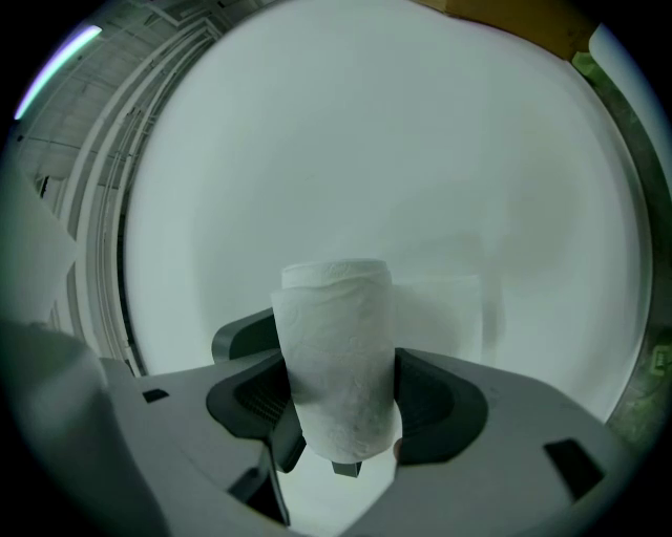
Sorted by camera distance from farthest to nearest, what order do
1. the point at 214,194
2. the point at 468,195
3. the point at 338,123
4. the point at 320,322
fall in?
the point at 214,194, the point at 338,123, the point at 468,195, the point at 320,322

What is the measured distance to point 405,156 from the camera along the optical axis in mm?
150

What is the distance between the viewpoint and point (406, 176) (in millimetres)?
151

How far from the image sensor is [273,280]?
0.18 m

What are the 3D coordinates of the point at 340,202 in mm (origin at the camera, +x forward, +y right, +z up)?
(167, 2, 72)

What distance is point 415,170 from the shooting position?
0.487 ft

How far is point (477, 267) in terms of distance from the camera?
0.450ft

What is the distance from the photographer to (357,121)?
16.0 cm

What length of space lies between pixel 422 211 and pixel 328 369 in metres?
0.16

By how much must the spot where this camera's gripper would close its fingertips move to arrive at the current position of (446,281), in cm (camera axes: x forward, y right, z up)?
(3.6, 11.6, 4.0)

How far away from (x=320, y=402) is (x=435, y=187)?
0.691 feet

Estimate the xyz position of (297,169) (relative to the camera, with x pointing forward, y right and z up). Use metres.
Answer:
(0.177, -0.052, 0.125)

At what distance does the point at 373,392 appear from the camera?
72 mm

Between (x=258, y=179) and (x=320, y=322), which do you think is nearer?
(x=320, y=322)

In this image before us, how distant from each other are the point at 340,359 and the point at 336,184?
171mm

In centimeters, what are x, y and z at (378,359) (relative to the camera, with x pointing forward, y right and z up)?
(7.3, 2.0, -4.6)

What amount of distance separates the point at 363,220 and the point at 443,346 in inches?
5.90

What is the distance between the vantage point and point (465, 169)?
134 mm

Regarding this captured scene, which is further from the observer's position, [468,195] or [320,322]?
[468,195]

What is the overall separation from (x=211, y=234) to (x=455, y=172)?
1.142 ft

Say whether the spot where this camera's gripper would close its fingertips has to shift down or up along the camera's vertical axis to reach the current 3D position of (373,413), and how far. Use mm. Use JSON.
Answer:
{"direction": "down", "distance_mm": 31}

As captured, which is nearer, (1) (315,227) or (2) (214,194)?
(1) (315,227)

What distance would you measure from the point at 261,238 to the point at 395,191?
16.8cm

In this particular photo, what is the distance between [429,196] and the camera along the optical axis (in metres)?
0.15

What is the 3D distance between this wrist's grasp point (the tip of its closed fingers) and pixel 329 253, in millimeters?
94

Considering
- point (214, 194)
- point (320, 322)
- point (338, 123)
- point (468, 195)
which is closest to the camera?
point (320, 322)

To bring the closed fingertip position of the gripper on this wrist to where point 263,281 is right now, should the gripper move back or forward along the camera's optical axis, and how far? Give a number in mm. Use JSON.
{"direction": "forward", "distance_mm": 82}
